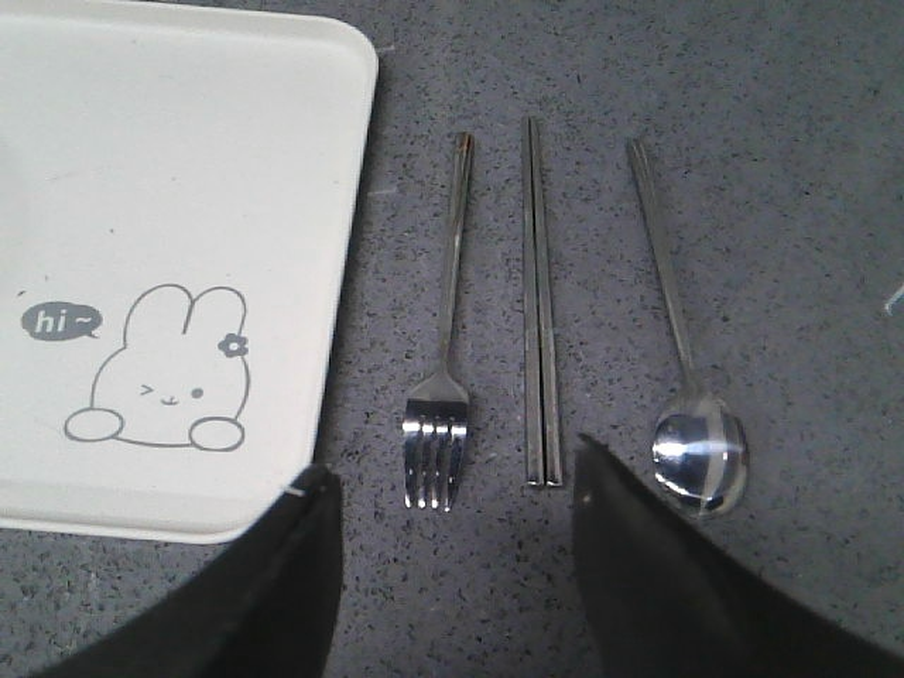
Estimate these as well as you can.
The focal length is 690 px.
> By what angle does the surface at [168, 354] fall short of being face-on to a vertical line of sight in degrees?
0 degrees.
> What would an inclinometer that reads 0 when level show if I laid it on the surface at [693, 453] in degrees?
6 degrees.
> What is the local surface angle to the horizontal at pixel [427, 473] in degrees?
21 degrees.
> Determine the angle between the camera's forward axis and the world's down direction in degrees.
27 degrees.
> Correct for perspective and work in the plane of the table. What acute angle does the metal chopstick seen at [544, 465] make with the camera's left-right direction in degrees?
88 degrees.
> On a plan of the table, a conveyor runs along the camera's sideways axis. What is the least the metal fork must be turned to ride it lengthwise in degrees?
88 degrees.
